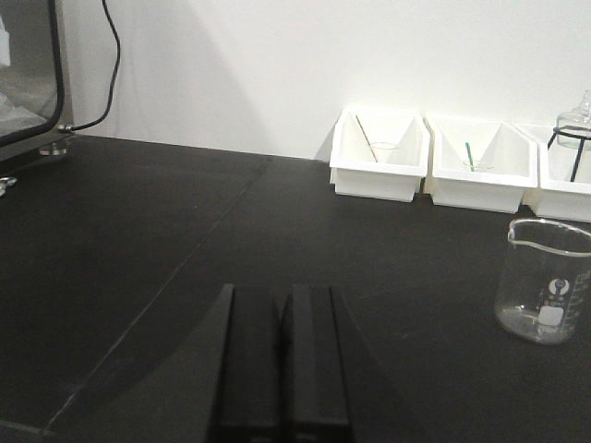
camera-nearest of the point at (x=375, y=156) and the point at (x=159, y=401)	the point at (x=159, y=401)
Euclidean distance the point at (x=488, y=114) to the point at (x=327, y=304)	89.8 centimeters
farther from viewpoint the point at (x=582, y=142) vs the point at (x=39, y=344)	the point at (x=582, y=142)
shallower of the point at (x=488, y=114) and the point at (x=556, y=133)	the point at (x=556, y=133)
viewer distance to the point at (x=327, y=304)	10.4 centimeters
